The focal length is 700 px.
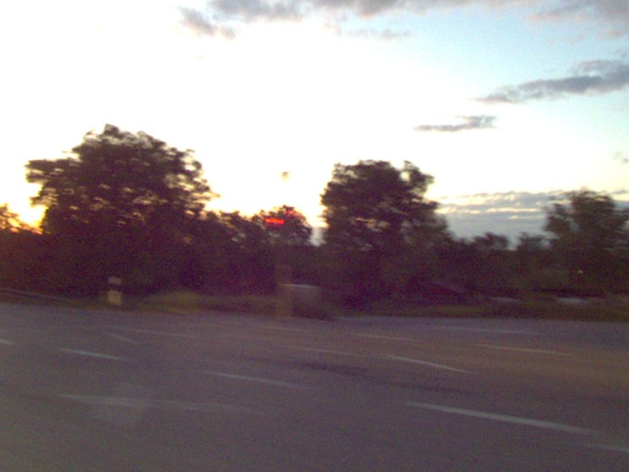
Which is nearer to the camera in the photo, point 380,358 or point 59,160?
point 380,358

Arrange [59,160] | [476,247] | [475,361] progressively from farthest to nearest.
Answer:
[476,247], [59,160], [475,361]

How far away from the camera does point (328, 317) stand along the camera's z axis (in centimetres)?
2269

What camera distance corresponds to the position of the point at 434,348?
1368 cm

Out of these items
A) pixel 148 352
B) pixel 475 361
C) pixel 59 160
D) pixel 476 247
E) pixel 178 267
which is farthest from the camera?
pixel 476 247

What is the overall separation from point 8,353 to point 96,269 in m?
18.6

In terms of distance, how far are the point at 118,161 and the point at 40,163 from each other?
419 cm

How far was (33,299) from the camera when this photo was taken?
83.3 ft

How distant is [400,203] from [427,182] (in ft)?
9.60

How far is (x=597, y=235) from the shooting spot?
210ft

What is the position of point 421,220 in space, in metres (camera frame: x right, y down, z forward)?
(8.80, -1.22, 59.49)

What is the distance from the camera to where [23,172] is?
28.0m

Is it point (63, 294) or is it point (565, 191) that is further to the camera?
point (565, 191)

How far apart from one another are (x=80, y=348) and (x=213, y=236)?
42.7 meters

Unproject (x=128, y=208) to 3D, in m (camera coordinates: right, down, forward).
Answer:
(-8.31, -1.19, 30.47)

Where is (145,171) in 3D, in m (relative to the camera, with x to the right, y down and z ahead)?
(-6.70, -2.46, 27.01)

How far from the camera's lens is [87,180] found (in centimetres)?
2757

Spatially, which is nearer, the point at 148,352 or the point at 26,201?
the point at 148,352

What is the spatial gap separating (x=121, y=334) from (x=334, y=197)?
48.2 meters

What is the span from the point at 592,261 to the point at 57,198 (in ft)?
169

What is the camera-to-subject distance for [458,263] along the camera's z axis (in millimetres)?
73196

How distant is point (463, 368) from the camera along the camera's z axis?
10502mm

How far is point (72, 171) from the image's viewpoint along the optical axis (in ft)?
96.7
